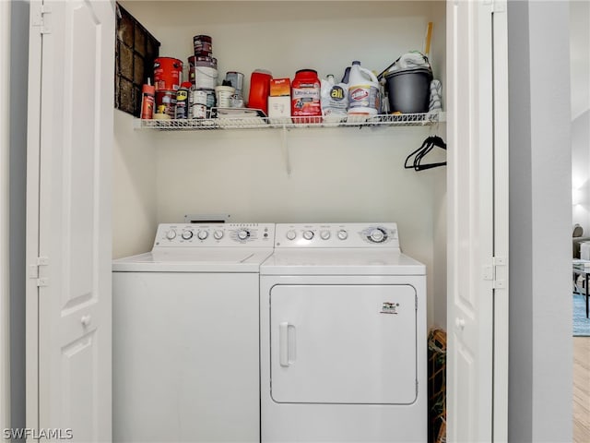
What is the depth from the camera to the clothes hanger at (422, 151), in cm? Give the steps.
Edges: (403, 163), (446, 163)
Physical size parallel to the image plane ~ 24.7 cm
Size in the image = 446 - 403 = 43 px
Focal length ~ 380 px
Distance from the camera = focal length * physical size / size in the image = 380 * 24.7 / 43 = 218.3 cm
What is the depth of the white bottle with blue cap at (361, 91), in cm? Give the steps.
Edges: (358, 61), (358, 115)
Physical size parallel to the image plane ~ 29.4 cm
Size in the image = 115 - 61 = 54 px
Distance from the camera = focal length * physical size / size in the image = 380 * 29.4 / 54 = 206.9 cm
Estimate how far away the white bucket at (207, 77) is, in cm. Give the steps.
Edges: (194, 77), (217, 77)
Physical size parallel to the image plane ~ 13.4 cm
Size in the image = 217 - 194 = 23 px
Distance from the camera = focal length * physical size / size in the image = 380 * 13.4 / 23 = 221.4 cm
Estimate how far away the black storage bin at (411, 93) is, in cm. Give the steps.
Edges: (384, 90), (430, 90)
Physical size parallel to the image plane ~ 25.1 cm
Size in the image = 430 - 384 = 46 px
Distance from the camera = focal length * physical size / size in the image = 380 * 25.1 / 46 = 207.3 cm
